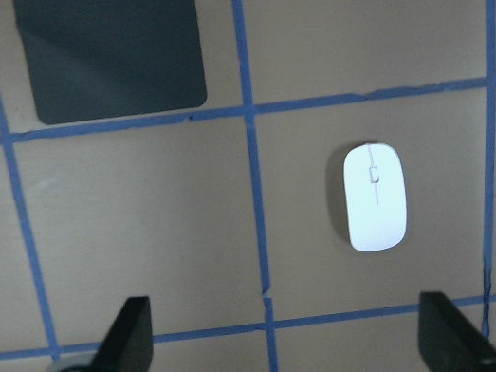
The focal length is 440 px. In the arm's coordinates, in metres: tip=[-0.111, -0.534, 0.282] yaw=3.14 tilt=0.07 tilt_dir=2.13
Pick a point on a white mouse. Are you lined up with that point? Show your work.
White mouse: at (375, 189)
Going straight down, the gripper lands at: (253, 158)
Error right in the image: about 0.116 m
Error up in the image: about -0.031 m
Image right, in the arm's axes = (cos(yaw), sin(yaw)) = (cos(3.14), sin(3.14)) = (-1.000, 0.002)
Image up, in the arm's axes = (-sin(yaw), cos(yaw)) = (-0.002, -1.000)
Move = error right * image right + error up * image up = 0.116 * (-1.000, 0.002) + (-0.031) * (-0.002, -1.000) = (-0.116, 0.031) m
New position = tip + move = (-0.111, -0.534) + (-0.116, 0.031) = (-0.227, -0.503) m
Length of the move = sqrt((-0.116)^2 + 0.031^2) = 0.120 m
Lined up (within 0.02 m)? 0.120 >= 0.02, so no
